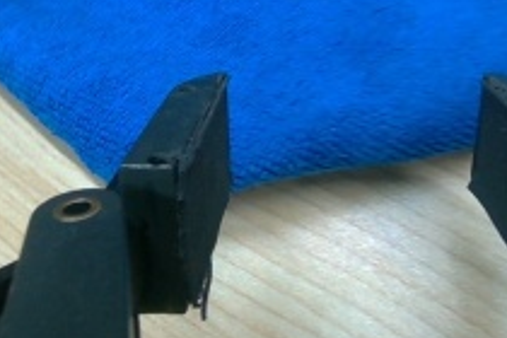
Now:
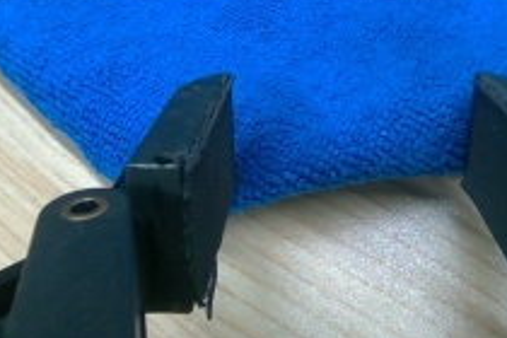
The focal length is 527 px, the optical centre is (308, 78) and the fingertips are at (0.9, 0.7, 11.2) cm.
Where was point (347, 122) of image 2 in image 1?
[303, 122]
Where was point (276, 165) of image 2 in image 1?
[242, 160]
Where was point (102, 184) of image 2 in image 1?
[96, 185]
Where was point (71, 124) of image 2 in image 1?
[67, 131]
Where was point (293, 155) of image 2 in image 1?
[256, 151]
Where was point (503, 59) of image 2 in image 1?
[437, 67]
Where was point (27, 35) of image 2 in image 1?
[28, 55]
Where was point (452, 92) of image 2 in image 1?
[393, 96]
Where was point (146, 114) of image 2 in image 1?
[131, 120]
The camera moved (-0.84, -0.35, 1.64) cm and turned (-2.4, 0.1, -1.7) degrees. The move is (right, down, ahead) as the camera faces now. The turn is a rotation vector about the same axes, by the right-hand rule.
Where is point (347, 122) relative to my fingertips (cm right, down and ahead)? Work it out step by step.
In image 1: (303, 122)
Lens distortion: small
Without the rotation = (303, 122) rotated by (2.4, -0.1, 1.7) degrees = (301, 100)
Parallax in x = 301 - 347 = -46 px
Pixels from centre = 301 - 308 = -7 px
Depth = (focal length * move right - pixels from centre * move ahead) / parallax = (527 * (-0.84) - (-7) * 1.64) / (-46) = (-442.68 - (-11.48)) / (-46) = -431.2 / (-46) = 9.4 cm
Right of the camera = (x - centre x) * depth / focal length = (347 - 308) * 9.4 / 527 = 0.7 cm
Down from the camera = (y - centre y) * depth / focal length = (122 - 78) * 9.4 / 527 = 0.8 cm
From the fingertips = (right, down, depth) - fingertips = (0.7, 0.8, 9.4) - (0.9, 0.7, 11.2) = (-0.2, 0.1, -1.8) cm
If I closed now, would that point be between the fingertips? yes
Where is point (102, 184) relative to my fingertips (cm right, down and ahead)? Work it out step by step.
In image 1: (96, 185)
Lens distortion: small
Without the rotation = (96, 185) rotated by (2.4, -0.1, 1.7) degrees = (94, 156)
Parallax in y = 156 - 184 = -28 px
Pixels from centre = 156 - 78 = 78 px
Depth = (focal length * move down - pixels from centre * move ahead) / parallax = (527 * (-0.35) - 78 * 1.64) / (-28) = (-184.45 - 127.92) / (-28) = -312.37 / (-28) = 11.2 cm
Right of the camera = (x - centre x) * depth / focal length = (102 - 308) * 11.2 / 527 = -4.4 cm
Down from the camera = (y - centre y) * depth / focal length = (184 - 78) * 11.2 / 527 = 2.3 cm
From the fingertips = (right, down, depth) - fingertips = (-4.4, 2.3, 11.2) - (0.9, 0.7, 11.2) = (-5.3, 1.6, 0.0) cm
If I closed now, would that point be between the fingertips? no
